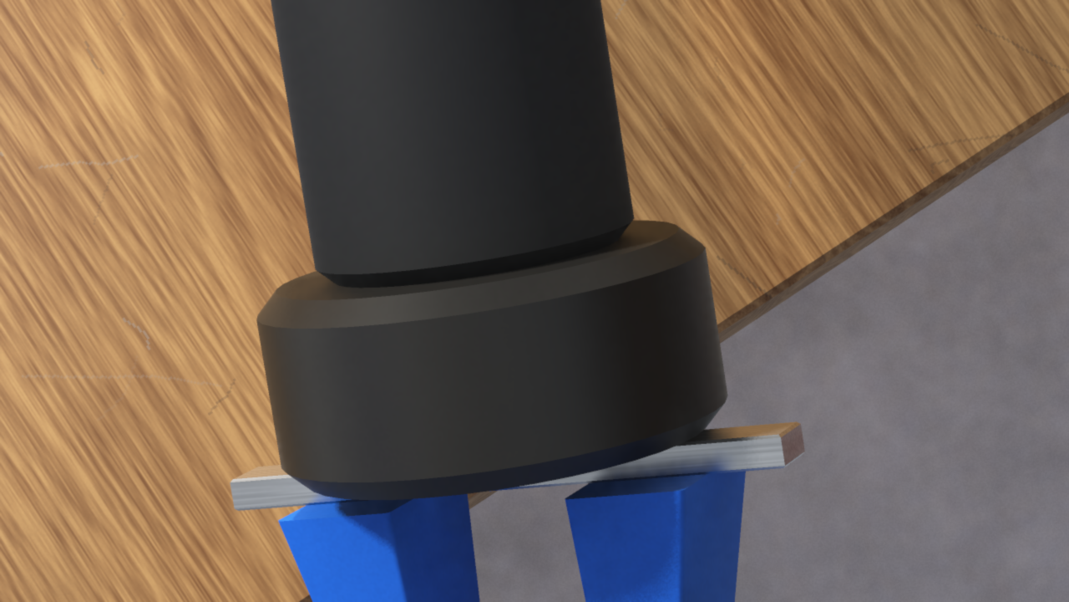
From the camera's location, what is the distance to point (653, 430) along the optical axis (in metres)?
0.61

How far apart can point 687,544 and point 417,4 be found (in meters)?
0.10

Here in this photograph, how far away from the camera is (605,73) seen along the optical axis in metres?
0.63

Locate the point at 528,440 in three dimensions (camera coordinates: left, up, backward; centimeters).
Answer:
(0.1, -2.3, -60.6)

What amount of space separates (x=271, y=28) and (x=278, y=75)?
0.01m

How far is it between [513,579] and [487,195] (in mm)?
1059

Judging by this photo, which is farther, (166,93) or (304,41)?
(166,93)

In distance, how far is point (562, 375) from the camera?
0.61m

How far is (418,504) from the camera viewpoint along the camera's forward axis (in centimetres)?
65.0

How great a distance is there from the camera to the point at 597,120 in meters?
0.62

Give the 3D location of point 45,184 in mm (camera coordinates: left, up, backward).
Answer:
(130, 31, -950)

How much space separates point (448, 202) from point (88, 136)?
1.168ft

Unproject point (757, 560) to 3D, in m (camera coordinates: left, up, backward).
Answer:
(-0.103, -0.120, -1.661)

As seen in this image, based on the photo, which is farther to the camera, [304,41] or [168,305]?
[168,305]

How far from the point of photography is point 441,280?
61.7 centimetres

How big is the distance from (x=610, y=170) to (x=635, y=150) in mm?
323

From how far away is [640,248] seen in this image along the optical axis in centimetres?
62.0

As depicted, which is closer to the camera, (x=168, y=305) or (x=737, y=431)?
(x=737, y=431)

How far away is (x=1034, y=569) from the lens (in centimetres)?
165.9

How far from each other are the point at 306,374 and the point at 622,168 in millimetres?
67

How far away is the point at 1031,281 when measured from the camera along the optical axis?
5.510 ft
